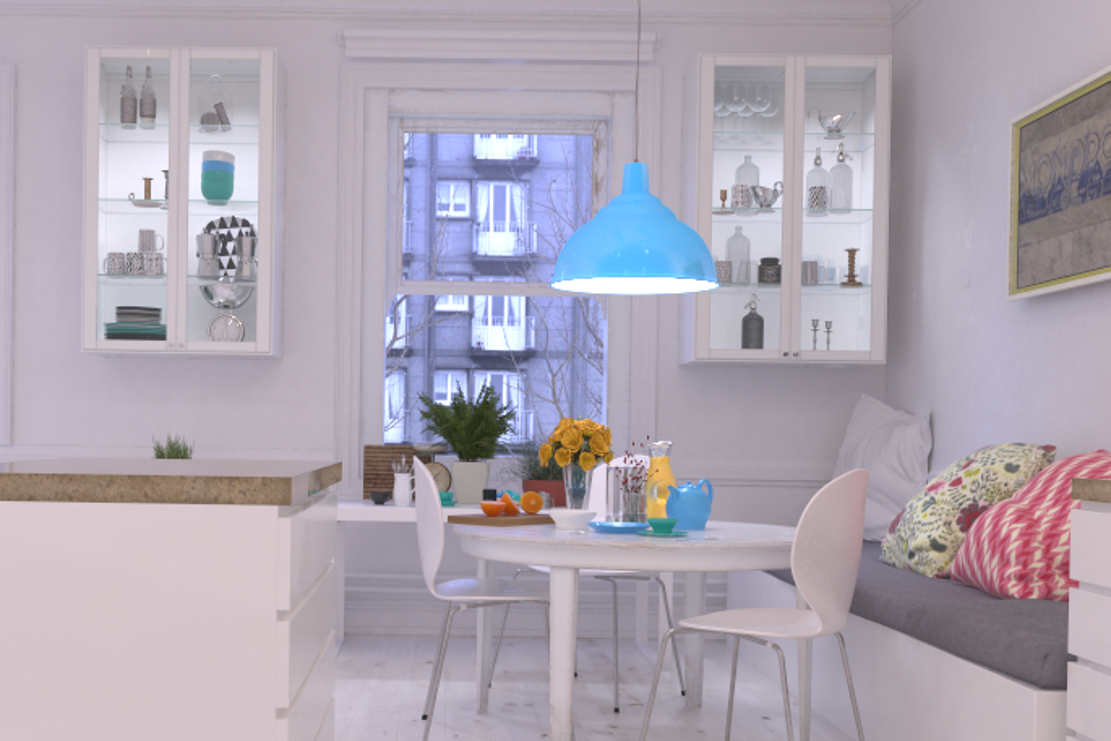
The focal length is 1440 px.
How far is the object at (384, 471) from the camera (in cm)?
624.7
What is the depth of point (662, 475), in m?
4.570
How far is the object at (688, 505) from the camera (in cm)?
445.1
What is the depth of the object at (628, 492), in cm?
464.4
